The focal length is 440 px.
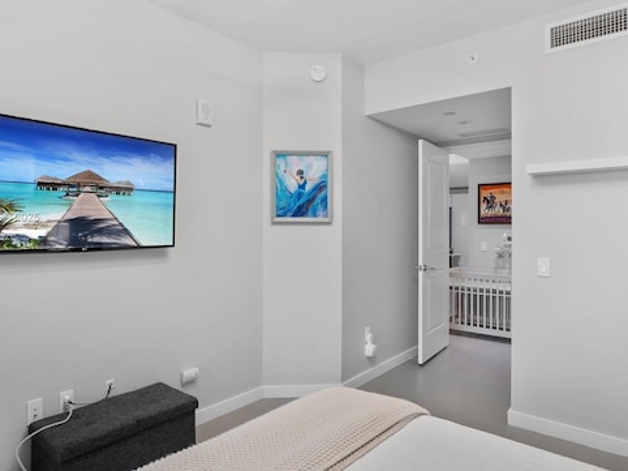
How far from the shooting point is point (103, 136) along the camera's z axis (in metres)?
2.34

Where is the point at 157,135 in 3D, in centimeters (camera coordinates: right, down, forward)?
(-98, -62, 268)

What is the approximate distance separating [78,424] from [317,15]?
8.88ft

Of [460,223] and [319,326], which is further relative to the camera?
[460,223]

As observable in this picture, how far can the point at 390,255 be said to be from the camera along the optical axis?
4143 mm

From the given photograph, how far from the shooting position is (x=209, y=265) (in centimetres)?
303

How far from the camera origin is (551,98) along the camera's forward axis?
289cm

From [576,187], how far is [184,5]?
2.68 m

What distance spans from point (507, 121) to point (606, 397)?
237cm

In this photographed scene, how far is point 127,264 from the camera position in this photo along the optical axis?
2.55 meters

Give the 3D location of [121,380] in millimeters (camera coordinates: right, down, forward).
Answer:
(-1113, 833, 2539)

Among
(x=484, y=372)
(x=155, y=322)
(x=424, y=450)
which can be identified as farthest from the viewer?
(x=484, y=372)

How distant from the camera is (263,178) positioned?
3.41 m

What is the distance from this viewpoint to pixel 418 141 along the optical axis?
433cm

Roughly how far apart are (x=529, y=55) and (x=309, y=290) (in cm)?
224

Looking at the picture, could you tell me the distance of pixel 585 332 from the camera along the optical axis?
2.84 meters

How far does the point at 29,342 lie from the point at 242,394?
158 centimetres

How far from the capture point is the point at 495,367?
4.32 meters

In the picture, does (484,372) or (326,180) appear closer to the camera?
(326,180)

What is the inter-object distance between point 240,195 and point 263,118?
651 millimetres

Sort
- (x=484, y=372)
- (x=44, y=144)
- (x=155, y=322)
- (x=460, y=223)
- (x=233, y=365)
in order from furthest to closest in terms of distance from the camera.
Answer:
(x=460, y=223), (x=484, y=372), (x=233, y=365), (x=155, y=322), (x=44, y=144)

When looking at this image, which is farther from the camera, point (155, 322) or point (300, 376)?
point (300, 376)

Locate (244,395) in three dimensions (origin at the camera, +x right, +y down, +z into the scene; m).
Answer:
(-0.52, 1.18, 3.30)
